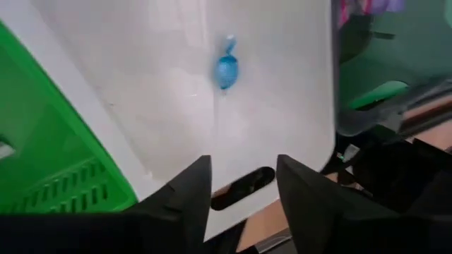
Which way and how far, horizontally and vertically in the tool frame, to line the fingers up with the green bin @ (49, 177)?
14.2 centimetres left, then 4.0 centimetres down
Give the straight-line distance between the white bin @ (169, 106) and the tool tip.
approx. 9.8 centimetres
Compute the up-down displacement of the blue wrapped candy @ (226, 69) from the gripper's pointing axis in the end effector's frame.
3.5 centimetres up
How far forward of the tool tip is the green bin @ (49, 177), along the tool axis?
approx. 5.1 centimetres
